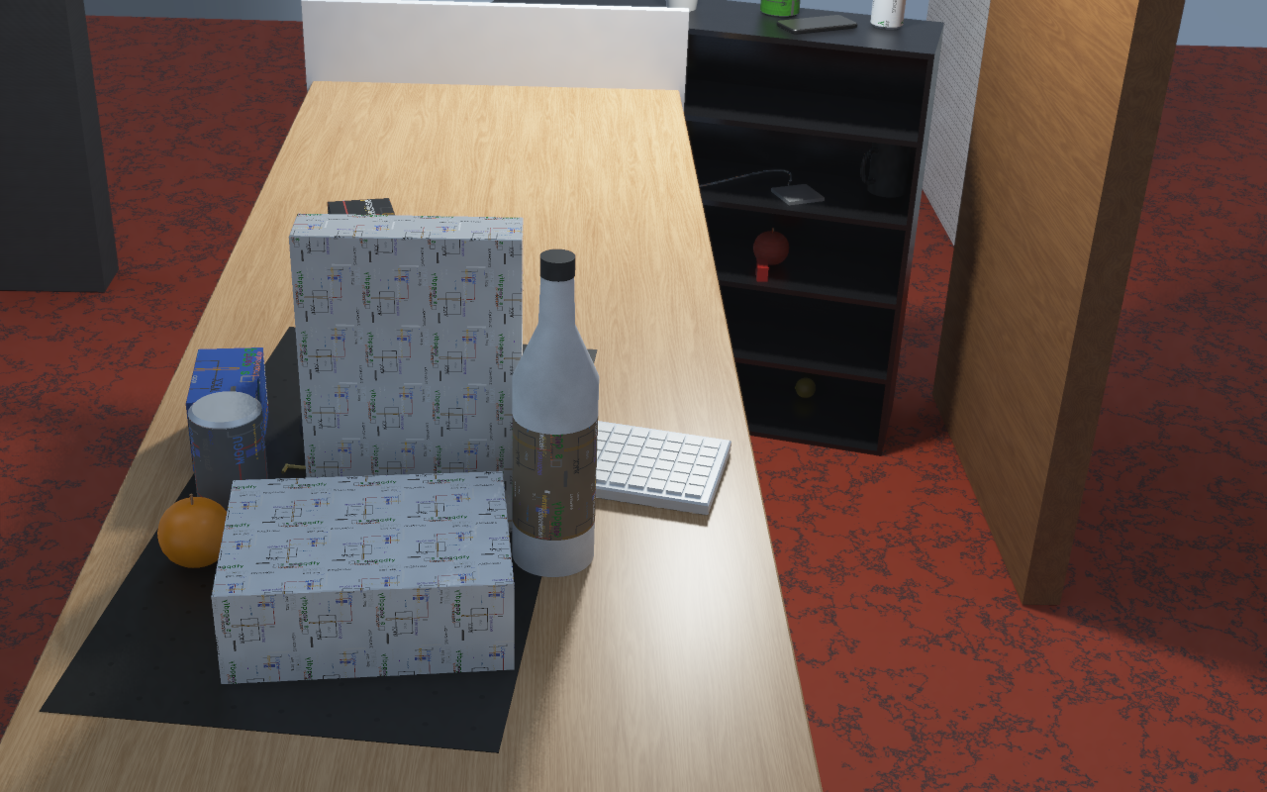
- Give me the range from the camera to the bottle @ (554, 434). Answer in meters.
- That's 1.34m.
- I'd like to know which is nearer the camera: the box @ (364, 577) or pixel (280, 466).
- The box @ (364, 577) is nearer the lens.
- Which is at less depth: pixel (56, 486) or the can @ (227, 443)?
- The nearer one is the can @ (227, 443).
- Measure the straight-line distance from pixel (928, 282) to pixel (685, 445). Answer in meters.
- ~2.42m
